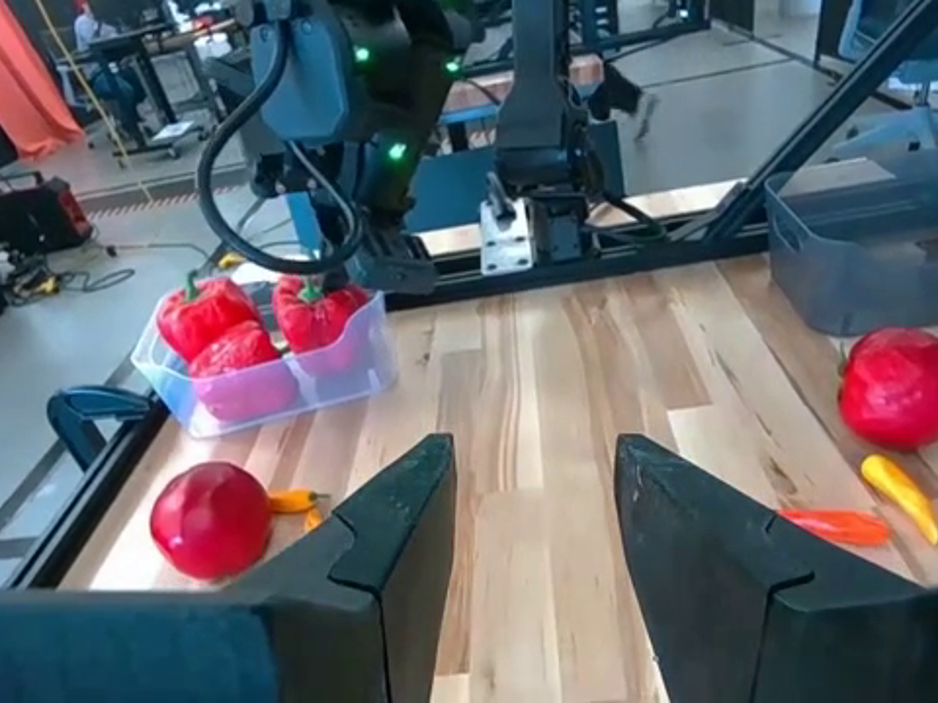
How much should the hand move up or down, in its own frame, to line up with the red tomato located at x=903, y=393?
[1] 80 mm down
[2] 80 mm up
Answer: 1
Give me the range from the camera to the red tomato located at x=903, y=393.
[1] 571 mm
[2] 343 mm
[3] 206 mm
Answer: 2
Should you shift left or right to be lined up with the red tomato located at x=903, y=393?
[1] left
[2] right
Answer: 2
